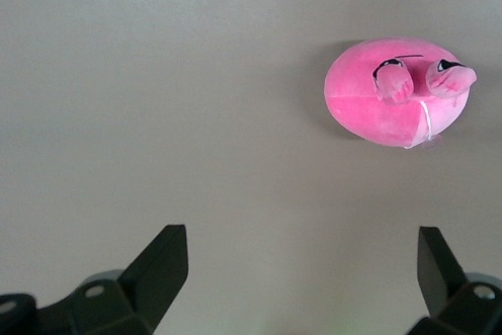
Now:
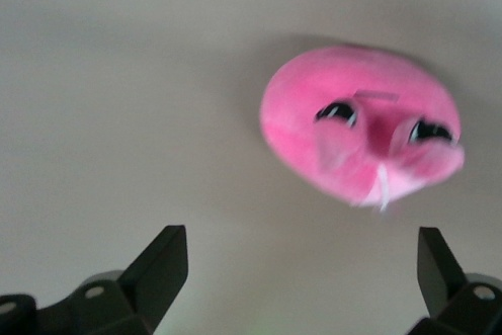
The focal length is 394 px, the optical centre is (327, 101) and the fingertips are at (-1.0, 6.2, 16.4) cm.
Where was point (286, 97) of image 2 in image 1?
[347, 73]
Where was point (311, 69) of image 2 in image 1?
[359, 52]
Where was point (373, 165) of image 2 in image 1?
[417, 101]
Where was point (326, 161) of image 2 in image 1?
[389, 92]
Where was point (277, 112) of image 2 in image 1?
[342, 87]
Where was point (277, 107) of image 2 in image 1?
[343, 82]
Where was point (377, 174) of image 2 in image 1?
[421, 108]
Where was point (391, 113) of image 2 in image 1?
[421, 63]
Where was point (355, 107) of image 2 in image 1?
[399, 60]
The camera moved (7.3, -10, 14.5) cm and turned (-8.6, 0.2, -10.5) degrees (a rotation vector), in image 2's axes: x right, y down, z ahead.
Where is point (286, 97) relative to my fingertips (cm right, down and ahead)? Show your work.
Same point in image 1: (347, 73)
Lens distortion: small
With the camera's turn undone = (347, 73) rotated by (8.6, -0.2, 10.5) degrees = (356, 17)
Shift in y = 17 - 97 = -80 px
Pixels from centre = 17 - 101 = -84 px
Depth = (focal length · move down - pixels from centre · move ahead) / shift = (394 · (-10) - (-84) · 14.5) / (-80) = (-3940 - (-1218)) / (-80) = -2722 / (-80) = 34.0 cm
Right of the camera = (x - centre x) · depth / focal length = (286 - 327) · 34.0 / 394 = -3.5 cm
Down from the camera = (y - centre y) · depth / focal length = (97 - 101) · 34.0 / 394 = -0.3 cm
Offset = (right, down, depth) - fingertips = (-3.5, -0.3, 34.0) - (-1.0, 6.2, 16.4) = (-2.5, -6.5, 17.6) cm
Between the fingers? no
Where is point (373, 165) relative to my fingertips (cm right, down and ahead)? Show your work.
Same point in image 1: (417, 101)
Lens distortion: small
With the camera's turn undone = (417, 101) rotated by (8.6, -0.2, 10.5) degrees = (420, 58)
Shift in y = 58 - 165 = -107 px
Pixels from centre = 58 - 101 = -43 px
Depth = (focal length · move down - pixels from centre · move ahead) / shift = (394 · (-10) - (-43) · 14.5) / (-107) = (-3940 - (-623.5)) / (-107) = -3316.5 / (-107) = 31.0 cm
Right of the camera = (x - centre x) · depth / focal length = (373 - 327) · 31.0 / 394 = 3.6 cm
Down from the camera = (y - centre y) · depth / focal length = (165 - 101) · 31.0 / 394 = 5.0 cm
Offset = (right, down, depth) - fingertips = (3.6, 5.0, 31.0) - (-1.0, 6.2, 16.4) = (4.6, -1.2, 14.6) cm
Between the fingers? no
